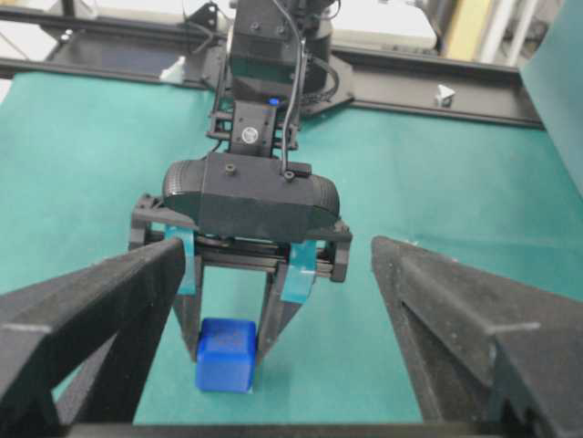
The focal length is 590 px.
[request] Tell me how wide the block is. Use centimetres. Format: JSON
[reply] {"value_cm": 4.1}
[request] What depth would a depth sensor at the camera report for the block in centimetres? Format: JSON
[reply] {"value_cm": 41.3}
